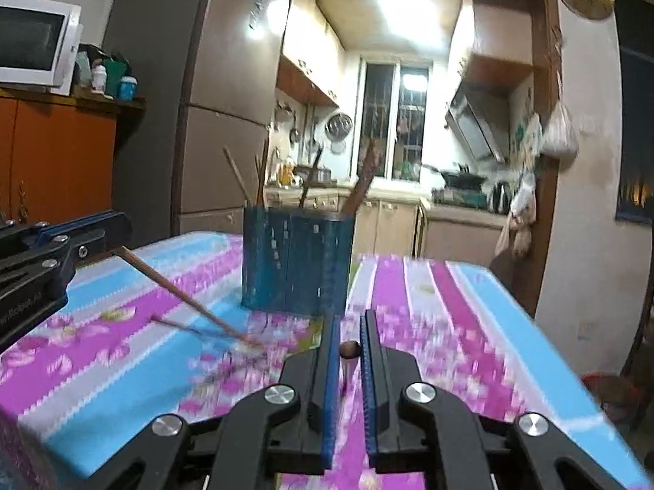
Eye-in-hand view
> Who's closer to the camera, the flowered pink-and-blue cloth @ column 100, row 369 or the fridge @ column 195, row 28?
flowered pink-and-blue cloth
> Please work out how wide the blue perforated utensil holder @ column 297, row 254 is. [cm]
14.2
